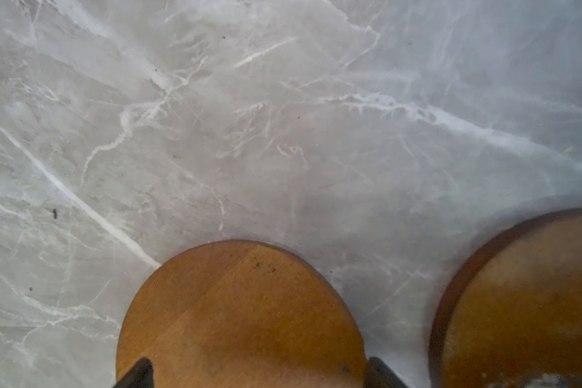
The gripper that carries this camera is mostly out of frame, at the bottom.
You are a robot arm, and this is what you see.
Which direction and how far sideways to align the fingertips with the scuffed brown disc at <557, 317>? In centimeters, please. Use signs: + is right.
10.0
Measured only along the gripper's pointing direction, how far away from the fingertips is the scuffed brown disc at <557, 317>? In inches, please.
0.2
